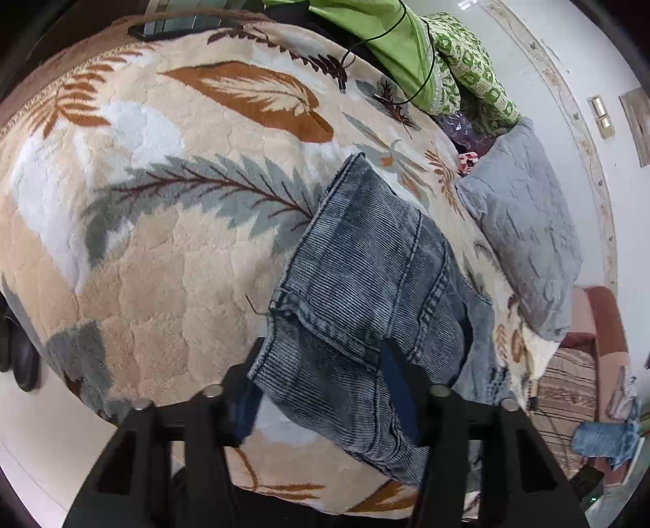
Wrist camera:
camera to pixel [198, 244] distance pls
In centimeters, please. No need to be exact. Approximately 12cm.
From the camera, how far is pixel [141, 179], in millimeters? Somewhere near 100mm.
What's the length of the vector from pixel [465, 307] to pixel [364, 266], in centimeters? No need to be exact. Looks like 12cm.
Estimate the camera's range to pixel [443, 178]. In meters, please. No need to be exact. Its depth is about 0.40m.
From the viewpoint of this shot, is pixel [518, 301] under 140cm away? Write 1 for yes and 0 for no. 1
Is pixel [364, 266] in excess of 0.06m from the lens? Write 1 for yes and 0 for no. 1
